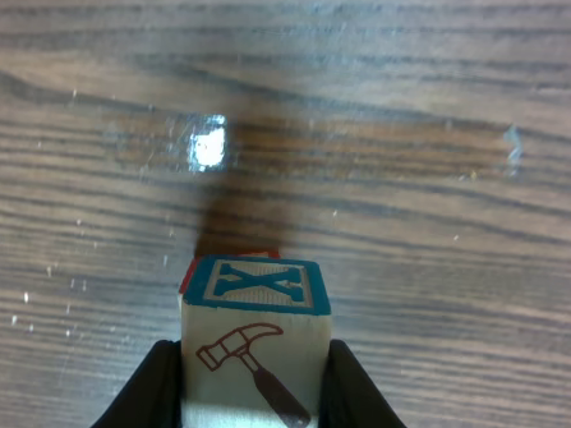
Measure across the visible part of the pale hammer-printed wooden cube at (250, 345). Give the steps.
Actual span ≈ 3.0 cm
Endpoints: (181, 340), (328, 352)
Apparent span = √((328 - 181)² + (352 - 340)²) = 147 px
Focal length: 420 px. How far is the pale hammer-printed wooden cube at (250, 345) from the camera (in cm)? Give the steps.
Distance = focal length × actual span / apparent span = 420 × 3.0 / 147 = 8.6 cm
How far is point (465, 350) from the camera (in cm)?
14.8
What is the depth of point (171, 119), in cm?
13.1
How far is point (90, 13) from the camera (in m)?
0.12
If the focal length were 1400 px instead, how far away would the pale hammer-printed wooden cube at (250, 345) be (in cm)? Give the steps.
Distance = focal length × actual span / apparent span = 1400 × 3.0 / 147 = 28.6 cm
